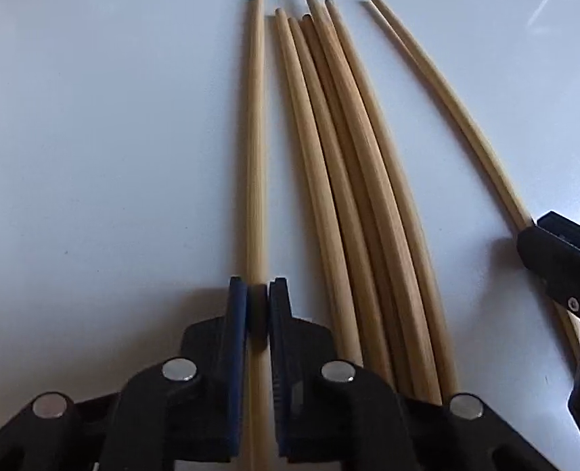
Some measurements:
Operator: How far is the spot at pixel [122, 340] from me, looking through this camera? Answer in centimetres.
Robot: The distance from the camera to the spot at pixel [122, 340] is 12.2 cm.
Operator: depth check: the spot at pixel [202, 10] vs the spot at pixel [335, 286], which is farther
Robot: Of the spot at pixel [202, 10] and the spot at pixel [335, 286], the more remote from the camera is the spot at pixel [202, 10].
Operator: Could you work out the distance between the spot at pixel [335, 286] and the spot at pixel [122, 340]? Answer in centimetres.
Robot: The 3D distance between the spot at pixel [335, 286] and the spot at pixel [122, 340] comes to 7.0 cm.
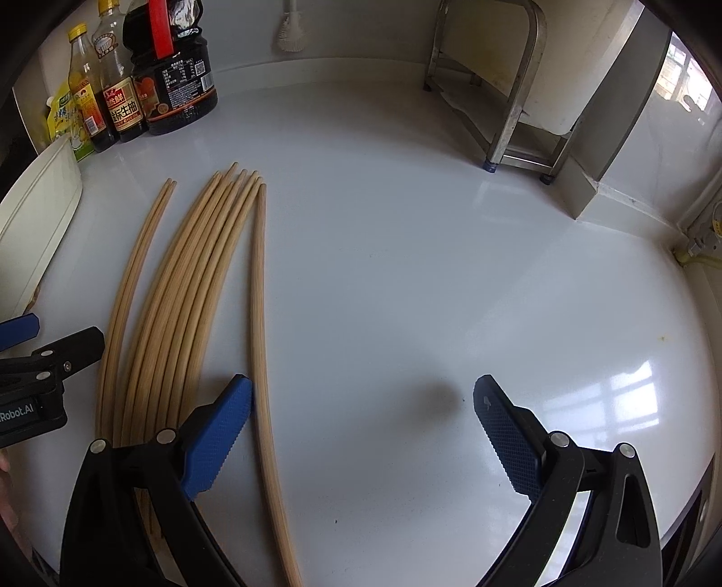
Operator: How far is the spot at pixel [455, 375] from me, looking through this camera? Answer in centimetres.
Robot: The distance from the camera to the spot at pixel [455, 375] is 12.1 cm.
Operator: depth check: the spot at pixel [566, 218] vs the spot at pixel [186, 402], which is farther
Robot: Of the spot at pixel [566, 218] and the spot at pixel [186, 402], the more remote from the camera is the spot at pixel [566, 218].
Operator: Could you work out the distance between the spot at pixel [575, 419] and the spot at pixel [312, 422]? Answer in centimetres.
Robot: The 3D distance between the spot at pixel [575, 419] and the spot at pixel [312, 422] comes to 14.0 cm.
